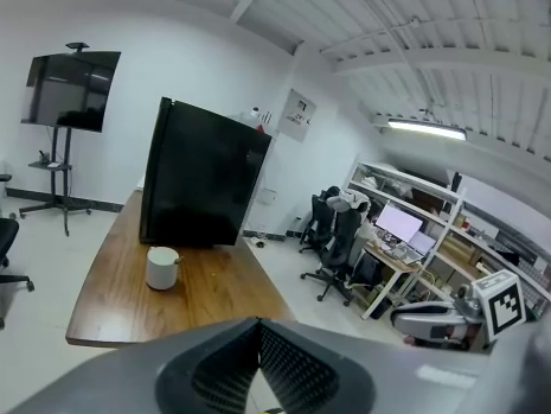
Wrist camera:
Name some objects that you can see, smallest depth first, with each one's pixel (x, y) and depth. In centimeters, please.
1. small wooden desk: [115, 306], 34.3 cm
2. white mug: [162, 263], 41.2 cm
3. black mini fridge: [203, 169], 55.2 cm
4. small wooden desk: [399, 268], 150.3 cm
5. black office chair: [334, 271], 201.4 cm
6. computer monitor: [392, 220], 206.5 cm
7. black office chair: [316, 237], 267.4 cm

